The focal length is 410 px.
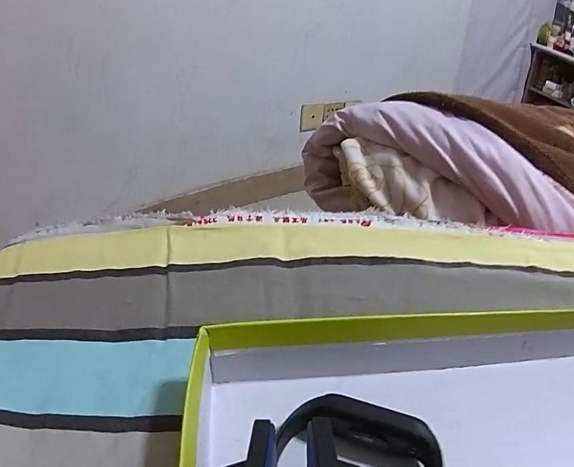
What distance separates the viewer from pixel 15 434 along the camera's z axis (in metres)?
0.134

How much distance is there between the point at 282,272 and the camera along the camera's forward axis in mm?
232

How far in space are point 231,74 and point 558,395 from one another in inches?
43.82

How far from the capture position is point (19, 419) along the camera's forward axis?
0.460 ft

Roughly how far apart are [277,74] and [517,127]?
2.623 feet

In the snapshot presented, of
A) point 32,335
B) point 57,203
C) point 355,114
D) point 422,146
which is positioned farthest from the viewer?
point 57,203

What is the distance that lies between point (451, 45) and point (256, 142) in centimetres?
95.3

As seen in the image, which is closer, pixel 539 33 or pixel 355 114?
pixel 355 114

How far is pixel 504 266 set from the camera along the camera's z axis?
25.3cm

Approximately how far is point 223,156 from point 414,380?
1117 millimetres

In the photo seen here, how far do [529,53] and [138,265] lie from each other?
2.371m

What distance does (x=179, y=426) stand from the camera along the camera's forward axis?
5.80 inches

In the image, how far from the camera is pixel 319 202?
64.8cm

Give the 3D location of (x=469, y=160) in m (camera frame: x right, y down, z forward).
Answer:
(0.223, -0.100, 0.472)

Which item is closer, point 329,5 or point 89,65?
point 89,65

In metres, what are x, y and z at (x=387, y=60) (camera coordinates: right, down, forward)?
(0.350, -0.638, 1.364)

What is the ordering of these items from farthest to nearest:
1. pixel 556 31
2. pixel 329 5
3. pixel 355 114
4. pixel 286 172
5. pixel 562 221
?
1. pixel 556 31
2. pixel 286 172
3. pixel 329 5
4. pixel 355 114
5. pixel 562 221

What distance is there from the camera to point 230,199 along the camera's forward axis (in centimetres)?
129.0

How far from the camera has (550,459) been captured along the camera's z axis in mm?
133

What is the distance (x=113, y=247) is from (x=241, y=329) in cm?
13.5

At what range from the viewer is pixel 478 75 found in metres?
1.680

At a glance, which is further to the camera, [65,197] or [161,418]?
[65,197]

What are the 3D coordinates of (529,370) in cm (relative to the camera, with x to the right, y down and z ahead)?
(12.5, 6.4, 17.6)
